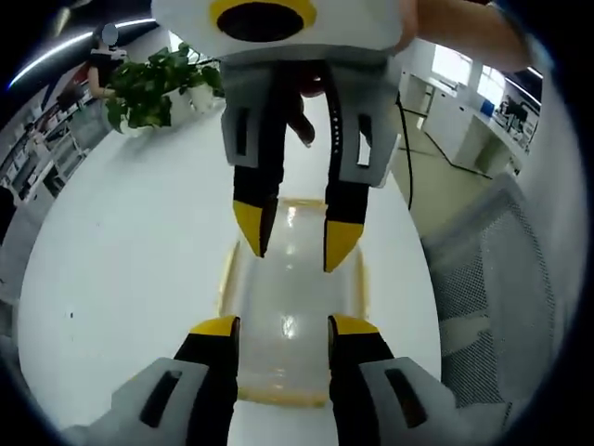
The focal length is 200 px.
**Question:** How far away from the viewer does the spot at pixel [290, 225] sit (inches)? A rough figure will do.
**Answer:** 10

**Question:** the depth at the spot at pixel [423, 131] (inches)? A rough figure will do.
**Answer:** 84

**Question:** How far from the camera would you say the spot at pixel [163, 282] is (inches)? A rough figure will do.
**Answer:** 8

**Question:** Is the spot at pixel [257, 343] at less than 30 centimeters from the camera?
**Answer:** yes

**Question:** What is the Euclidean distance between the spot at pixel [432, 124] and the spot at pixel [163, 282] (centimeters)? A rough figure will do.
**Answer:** 296

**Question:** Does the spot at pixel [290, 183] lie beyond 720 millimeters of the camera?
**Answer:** no

